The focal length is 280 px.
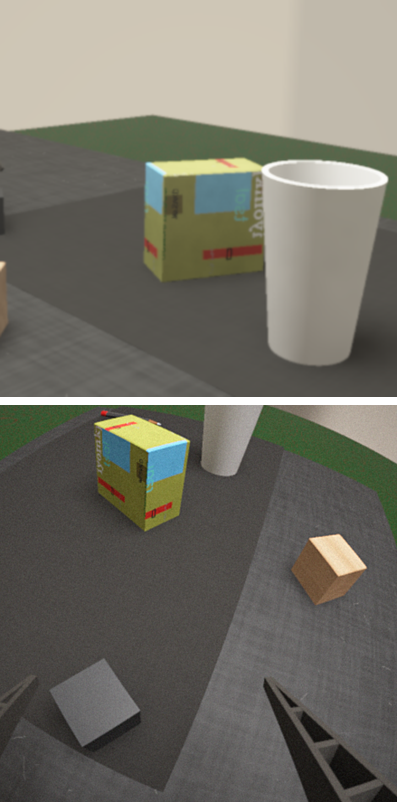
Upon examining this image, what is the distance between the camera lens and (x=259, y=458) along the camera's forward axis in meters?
0.39

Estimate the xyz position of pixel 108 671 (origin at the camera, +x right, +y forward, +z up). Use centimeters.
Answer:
(-4.6, 13.8, -3.5)

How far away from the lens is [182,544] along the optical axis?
0.25 meters

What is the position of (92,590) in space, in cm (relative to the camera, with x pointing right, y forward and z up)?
(-8.0, 20.4, 1.0)

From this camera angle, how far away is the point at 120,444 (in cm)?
20.2

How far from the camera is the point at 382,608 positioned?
251mm

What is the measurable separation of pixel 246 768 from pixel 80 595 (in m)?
0.17

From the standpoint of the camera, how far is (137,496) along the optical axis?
0.745ft

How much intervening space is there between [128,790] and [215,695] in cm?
8.1

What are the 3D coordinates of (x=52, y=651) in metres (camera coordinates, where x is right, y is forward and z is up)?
(-0.098, 0.171, -0.033)

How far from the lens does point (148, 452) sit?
185mm

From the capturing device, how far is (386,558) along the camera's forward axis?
30.6 cm

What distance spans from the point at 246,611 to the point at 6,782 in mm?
207

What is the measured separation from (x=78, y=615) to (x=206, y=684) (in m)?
0.10

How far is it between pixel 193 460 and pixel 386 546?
0.29 meters

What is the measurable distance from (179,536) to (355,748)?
0.755 feet

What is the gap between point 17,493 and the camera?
261 mm

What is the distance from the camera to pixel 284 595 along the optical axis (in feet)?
0.77
